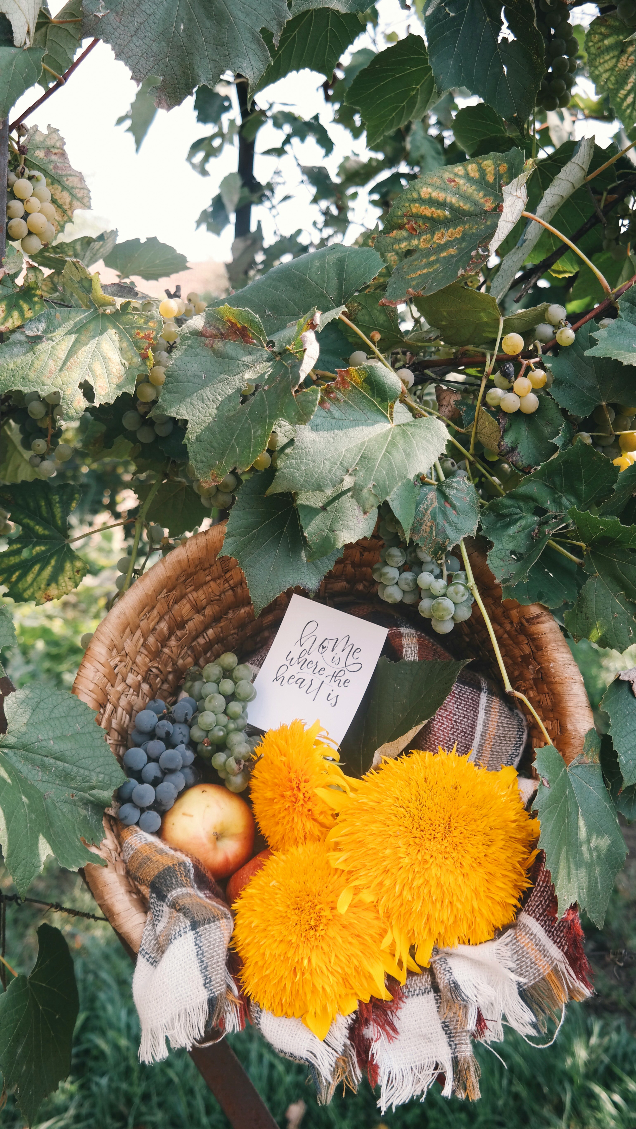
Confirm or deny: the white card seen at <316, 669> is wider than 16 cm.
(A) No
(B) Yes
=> A
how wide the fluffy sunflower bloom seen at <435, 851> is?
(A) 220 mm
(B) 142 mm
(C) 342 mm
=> B
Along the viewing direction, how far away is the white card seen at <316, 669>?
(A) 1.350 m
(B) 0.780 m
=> B
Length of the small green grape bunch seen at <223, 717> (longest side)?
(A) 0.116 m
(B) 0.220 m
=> A
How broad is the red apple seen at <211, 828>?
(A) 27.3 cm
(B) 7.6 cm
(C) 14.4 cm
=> B
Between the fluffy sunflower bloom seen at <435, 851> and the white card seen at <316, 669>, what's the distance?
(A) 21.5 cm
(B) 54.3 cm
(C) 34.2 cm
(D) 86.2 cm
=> A
